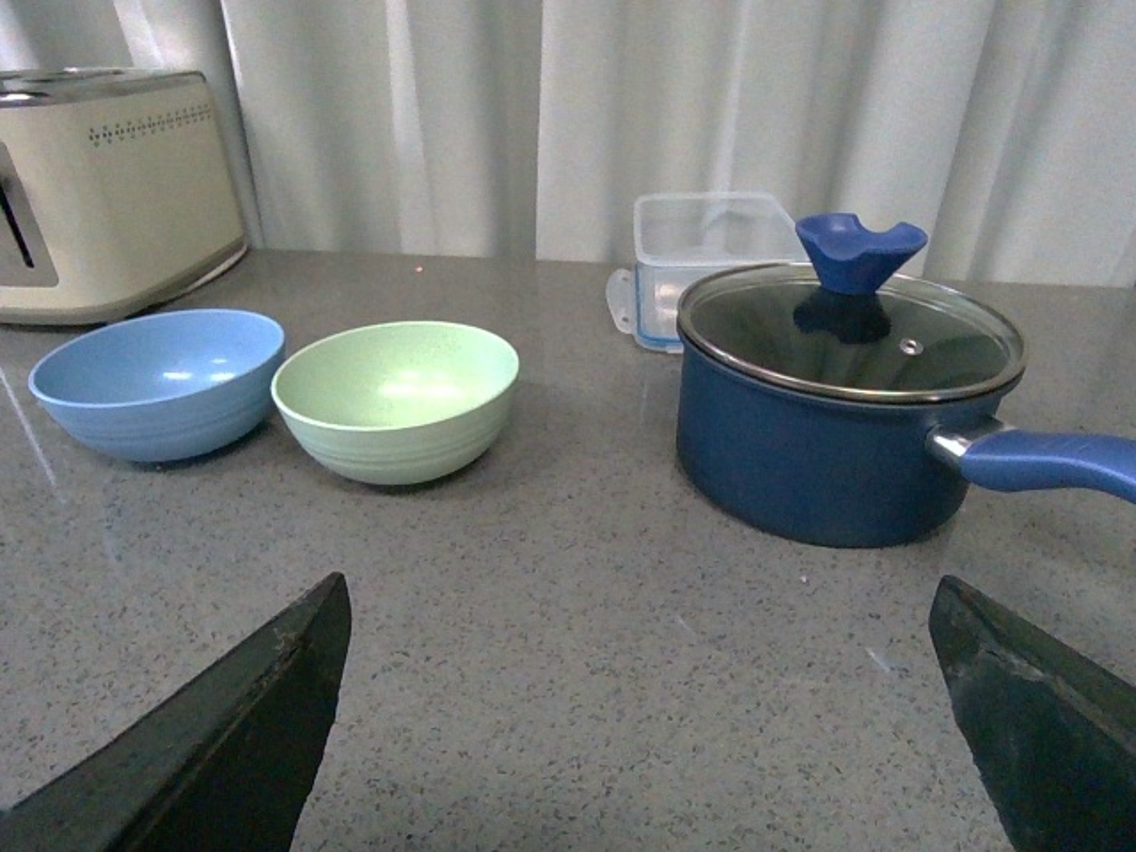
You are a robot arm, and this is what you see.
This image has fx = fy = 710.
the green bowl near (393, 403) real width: 4.8 inches.
